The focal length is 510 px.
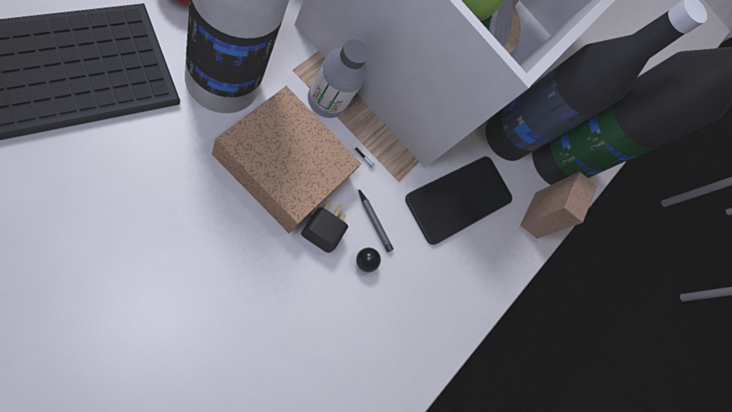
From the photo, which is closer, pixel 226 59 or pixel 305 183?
pixel 226 59

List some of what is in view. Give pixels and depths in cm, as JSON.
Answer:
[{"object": "bottle", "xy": [339, 79], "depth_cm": 57.6}, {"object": "box", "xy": [285, 158], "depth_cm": 56.7}, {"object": "pen", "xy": [375, 221], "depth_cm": 62.5}]

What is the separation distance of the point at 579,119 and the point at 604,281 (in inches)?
54.99

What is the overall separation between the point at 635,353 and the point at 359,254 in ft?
5.23

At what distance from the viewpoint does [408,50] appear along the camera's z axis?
566 mm

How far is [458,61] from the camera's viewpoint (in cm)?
52.7

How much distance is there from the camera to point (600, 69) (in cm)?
55.9

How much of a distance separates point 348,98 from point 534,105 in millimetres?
238

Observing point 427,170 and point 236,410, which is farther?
point 427,170

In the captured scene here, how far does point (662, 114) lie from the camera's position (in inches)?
22.50

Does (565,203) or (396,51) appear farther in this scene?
(565,203)

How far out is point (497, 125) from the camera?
0.71 m

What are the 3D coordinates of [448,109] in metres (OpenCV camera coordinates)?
(0.095, -0.112, 0.583)

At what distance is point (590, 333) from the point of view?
5.698 ft

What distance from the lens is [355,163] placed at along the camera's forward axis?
1.958ft

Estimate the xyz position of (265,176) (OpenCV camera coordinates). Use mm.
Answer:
(-109, -33, 553)

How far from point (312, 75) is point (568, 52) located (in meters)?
0.47

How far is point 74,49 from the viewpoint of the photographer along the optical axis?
54.7cm
